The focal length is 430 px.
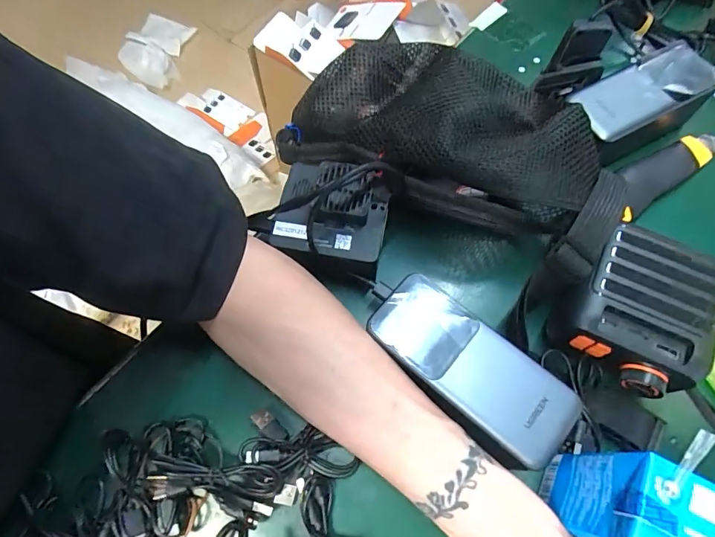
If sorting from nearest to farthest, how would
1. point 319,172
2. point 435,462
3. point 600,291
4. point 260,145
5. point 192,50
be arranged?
1. point 435,462
2. point 600,291
3. point 319,172
4. point 260,145
5. point 192,50

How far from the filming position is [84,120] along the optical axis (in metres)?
0.218

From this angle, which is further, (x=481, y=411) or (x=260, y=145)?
(x=260, y=145)

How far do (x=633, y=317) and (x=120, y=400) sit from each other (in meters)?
0.344

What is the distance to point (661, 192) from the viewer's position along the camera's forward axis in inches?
14.01

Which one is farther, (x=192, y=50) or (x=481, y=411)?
(x=192, y=50)

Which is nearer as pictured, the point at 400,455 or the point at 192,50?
the point at 400,455

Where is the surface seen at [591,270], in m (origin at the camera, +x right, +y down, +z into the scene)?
(0.151, 0.001, 0.280)

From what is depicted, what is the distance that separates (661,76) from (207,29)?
1.449m

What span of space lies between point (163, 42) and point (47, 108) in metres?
1.334

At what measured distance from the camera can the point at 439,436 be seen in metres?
0.246

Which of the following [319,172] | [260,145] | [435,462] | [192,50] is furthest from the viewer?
[192,50]

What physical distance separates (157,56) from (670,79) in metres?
1.399

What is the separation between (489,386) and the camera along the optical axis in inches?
10.30

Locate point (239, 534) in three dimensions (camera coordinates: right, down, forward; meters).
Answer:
(-0.072, 0.163, 0.266)

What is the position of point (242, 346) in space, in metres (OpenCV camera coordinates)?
(-0.071, 0.048, 0.270)

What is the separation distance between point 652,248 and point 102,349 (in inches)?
15.02

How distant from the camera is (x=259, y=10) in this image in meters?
1.435

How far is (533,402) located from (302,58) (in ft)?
2.546

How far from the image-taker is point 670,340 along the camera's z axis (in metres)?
0.264

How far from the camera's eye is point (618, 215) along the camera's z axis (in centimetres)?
29.7

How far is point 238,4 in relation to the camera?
141.0cm

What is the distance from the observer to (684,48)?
35.6 cm
